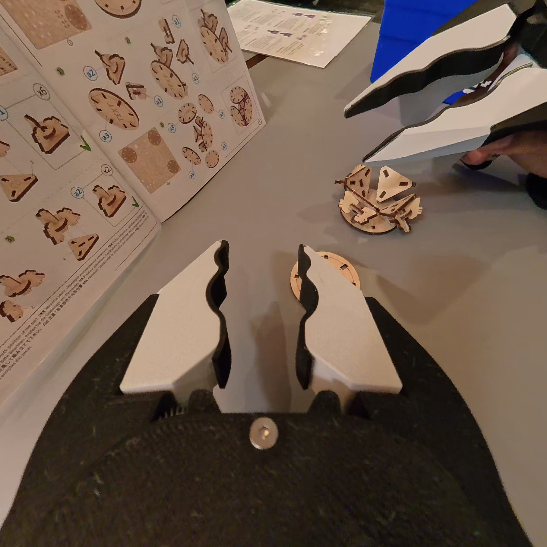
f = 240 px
distance from point (127, 190) to point (42, 65) (inches):
3.0
point (127, 190) distance to camera (inches):
7.2
far object point (479, 9) vs point (15, 150):
point (479, 9)
point (76, 16) depth value (inches):
5.4
point (432, 66) camera range (inches):
6.0
point (233, 343) to point (76, 16) dist (inches):
8.8
point (42, 65) depth value (inches):
5.2
camera range to point (233, 343) (inches):
6.6
